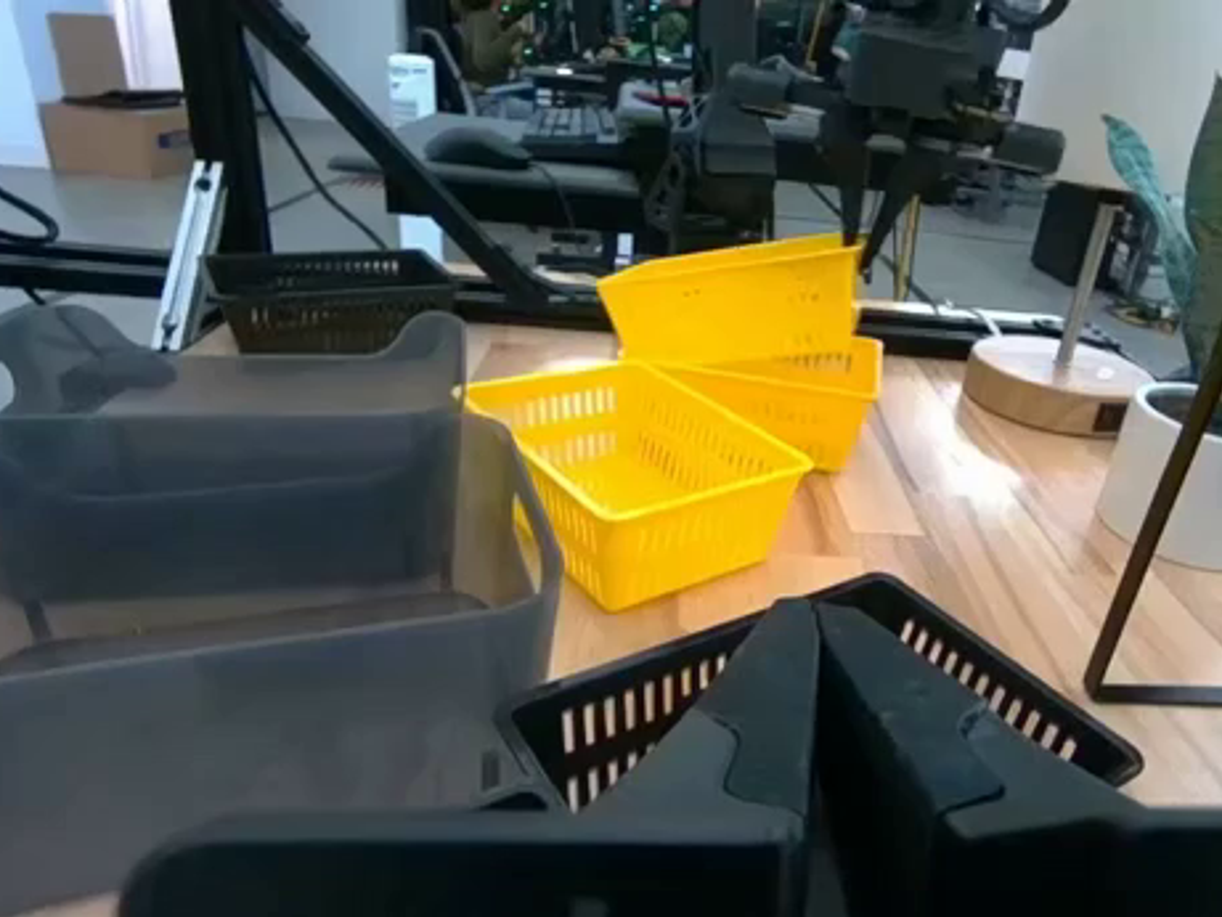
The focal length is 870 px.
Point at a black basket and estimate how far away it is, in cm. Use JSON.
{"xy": [324, 303], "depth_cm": 64.4}
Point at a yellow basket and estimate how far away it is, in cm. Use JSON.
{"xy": [648, 478], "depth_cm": 49.1}
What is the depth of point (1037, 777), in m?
0.064
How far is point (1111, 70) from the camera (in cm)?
51.9
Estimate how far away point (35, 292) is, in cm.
69.0
